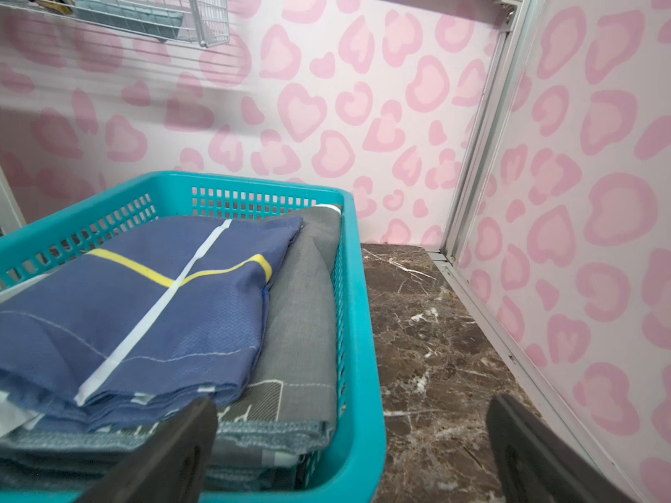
**Question:** What depth does the camera see the teal basket at (364, 348) at? No need to be exact.
**Answer:** 6 inches

**Question:** What depth does the camera see the folded pillowcase at (145, 313) at? No need to be exact.
**Answer:** 8 inches

**Question:** What depth does the camera see the point at (224, 206) at? No need to be exact.
**Answer:** 15 inches

**Question:** What depth does the camera see the point at (238, 373) at? No need to be exact.
**Answer:** 6 inches

**Question:** What depth does the camera see the point at (245, 128) at? No need to be exact.
**Answer:** 18 inches

**Question:** What depth does the camera see the point at (133, 172) at? No need to be exact.
**Answer:** 18 inches

**Question:** Tell me the distance from the viewpoint to the point at (247, 82). No need to be exact.
**Answer:** 17 inches

